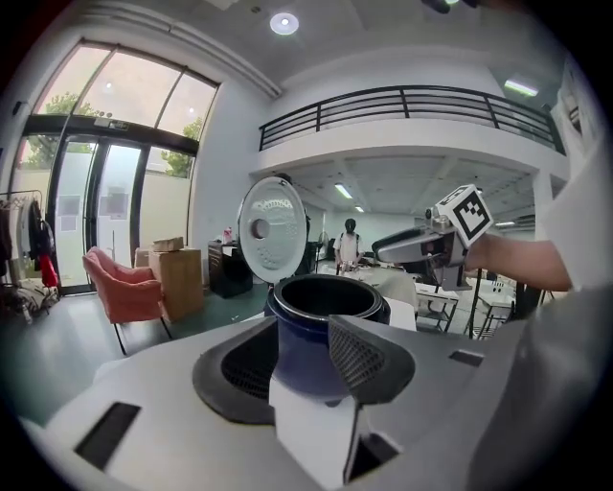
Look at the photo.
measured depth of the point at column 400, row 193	351.2 centimeters
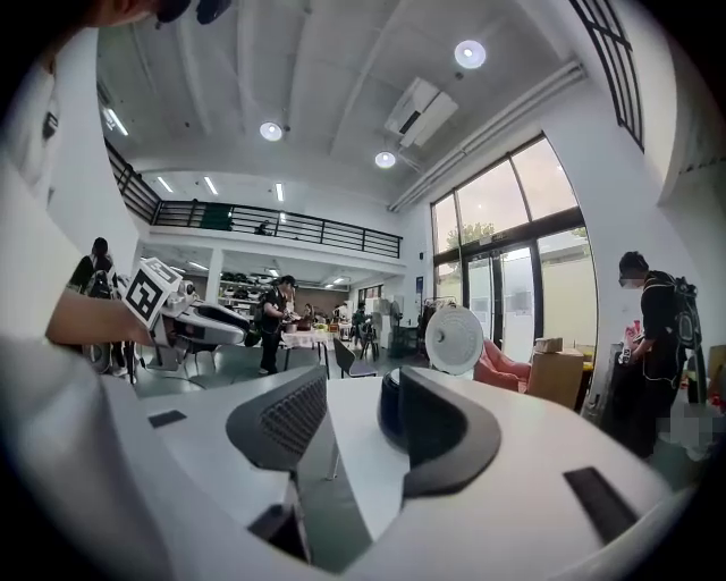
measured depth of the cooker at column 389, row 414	44.1 centimeters
